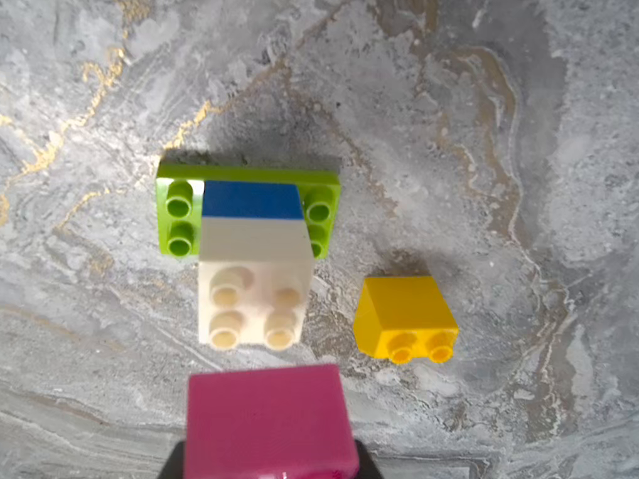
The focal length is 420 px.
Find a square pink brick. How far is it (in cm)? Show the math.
Pixel: (272, 454)
Endpoints: (184, 467), (356, 453)
Size in pixels = √((356 - 184)² + (467 - 453)²) = 173 px
True size ≈ 3.3 cm
Depth = focal length × true size / size in pixels = 420 × 3.3 / 173 = 8.0 cm
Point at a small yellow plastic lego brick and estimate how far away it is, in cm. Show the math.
Pixel: (406, 326)
Endpoints: (405, 277), (406, 362)
Size in pixels = √((406 - 405)² + (362 - 277)²) = 85 px
True size ≈ 3.5 cm
Depth = focal length × true size / size in pixels = 420 × 3.5 / 85 = 17.3 cm
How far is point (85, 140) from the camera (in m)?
0.139
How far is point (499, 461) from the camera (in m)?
0.304
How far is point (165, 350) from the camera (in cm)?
20.3
